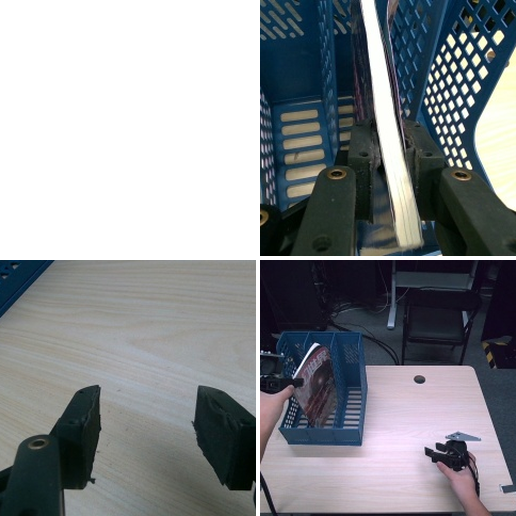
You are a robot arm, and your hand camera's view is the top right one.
Operator: Please report the distance between the lens and the magazine seen at [386, 132]. Reply in plain English.
Robot: The depth of the magazine seen at [386, 132] is 89 millimetres.
Operator: Could you figure out which of the spot at pixel [298, 184] and the spot at pixel [331, 22] is farther away? Reply in plain English.
Robot: Out of the spot at pixel [298, 184] and the spot at pixel [331, 22], the one further from the camera is the spot at pixel [298, 184].
Operator: whether the spot at pixel [495, 18] is farther from the viewer than the spot at pixel [477, 132]
Robot: no
Operator: I'd like to know which is nearer the camera: the spot at pixel [420, 62] or the spot at pixel [402, 180]. Reply in plain English.
Robot: Of the spot at pixel [420, 62] and the spot at pixel [402, 180], the lower depth value goes to the spot at pixel [402, 180].
Operator: I'd like the distance from the camera to the spot at pixel [459, 159]. Reply in plain English.
Robot: The range from the camera to the spot at pixel [459, 159] is 323 millimetres.
